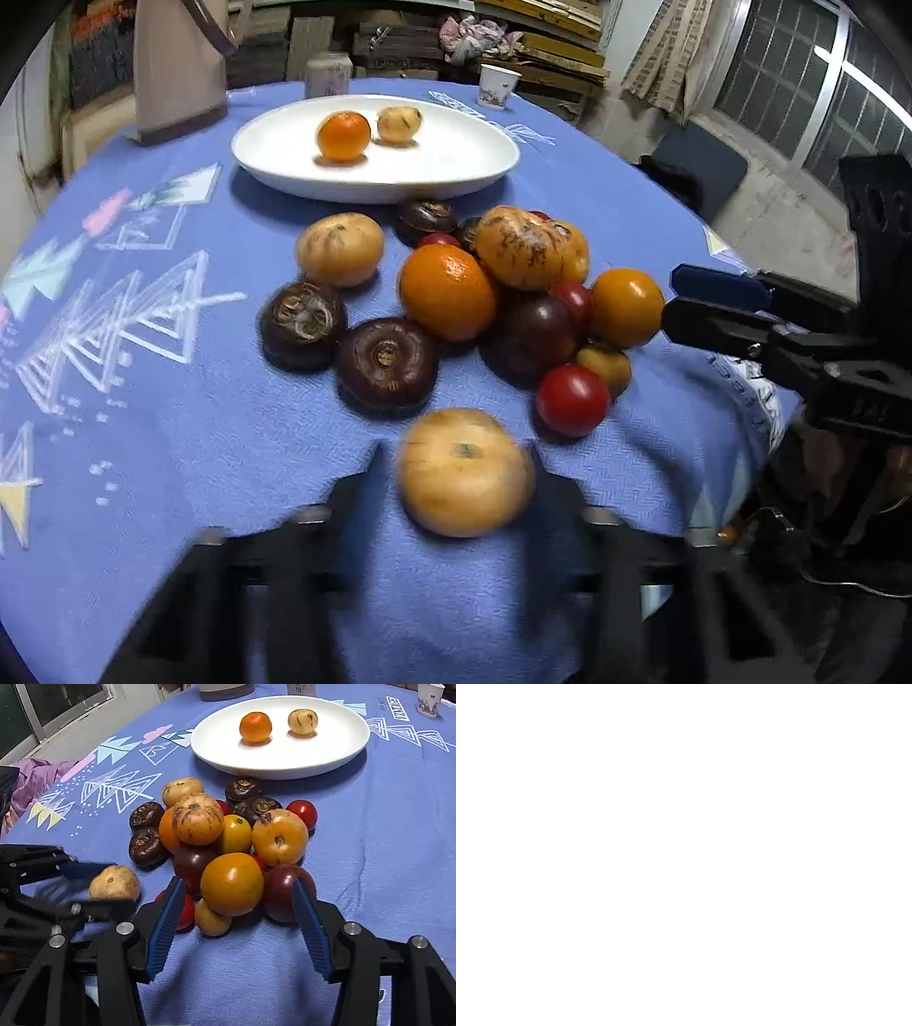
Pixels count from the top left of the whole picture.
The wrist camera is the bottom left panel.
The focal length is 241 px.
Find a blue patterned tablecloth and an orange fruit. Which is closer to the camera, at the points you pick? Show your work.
Blue patterned tablecloth: pixel (418, 815), depth ≈ 20.1 cm
Orange fruit: pixel (232, 884), depth ≈ 13.0 cm
Comparison: 13.0 < 20.1
Closer: orange fruit
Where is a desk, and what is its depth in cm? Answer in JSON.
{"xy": [418, 839], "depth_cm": 18.1}
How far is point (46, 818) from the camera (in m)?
0.315
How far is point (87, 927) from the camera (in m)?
0.167
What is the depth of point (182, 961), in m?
0.143
